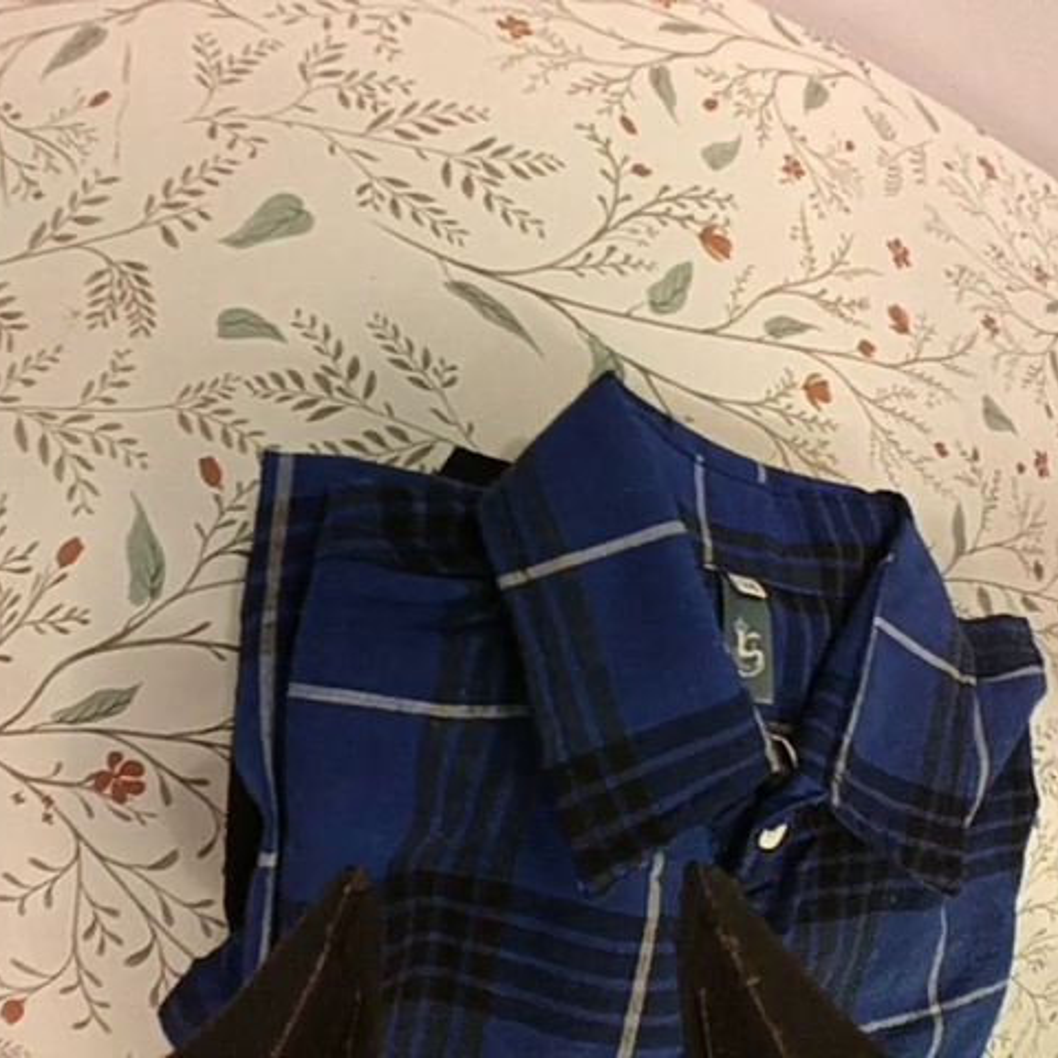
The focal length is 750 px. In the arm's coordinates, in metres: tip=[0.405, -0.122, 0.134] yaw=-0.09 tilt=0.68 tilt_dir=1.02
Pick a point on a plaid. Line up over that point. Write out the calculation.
Plaid: at (499, 715)
Spot straight below the gripper: (426, 797)
Gap right in the image ≈ 0.017 m
Gap up in the image ≈ 0.019 m
Image right, in the arm's axes = (cos(yaw), sin(yaw)) = (cos(-0.09), sin(-0.09)) = (0.996, -0.090)
Image up, in the arm's axes = (-sin(yaw), cos(yaw)) = (0.090, 0.996)
Move = gap right × image right + gap up × image up = 0.017 × (0.996, -0.090) + 0.019 × (0.090, 0.996) = (0.019, 0.017) m
Goal = tip + move = (0.405, -0.122) + (0.019, 0.017) = (0.424, -0.105) m
Length of the move = √(0.019² + 0.017²) = 0.025 m
Lined up already (within 0.02 m)? 0.025 ≥ 0.02, so no
